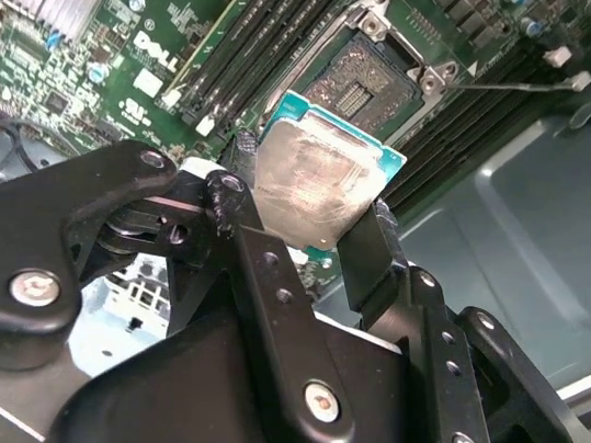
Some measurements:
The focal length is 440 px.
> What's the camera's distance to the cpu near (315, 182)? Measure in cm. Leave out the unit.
14.1
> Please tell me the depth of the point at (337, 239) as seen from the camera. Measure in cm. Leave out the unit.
15.5
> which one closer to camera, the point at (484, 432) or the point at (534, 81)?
point at (484, 432)
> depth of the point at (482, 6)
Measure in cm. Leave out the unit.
22.1
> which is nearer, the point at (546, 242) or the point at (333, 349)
point at (333, 349)
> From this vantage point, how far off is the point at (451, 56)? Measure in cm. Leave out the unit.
23.6
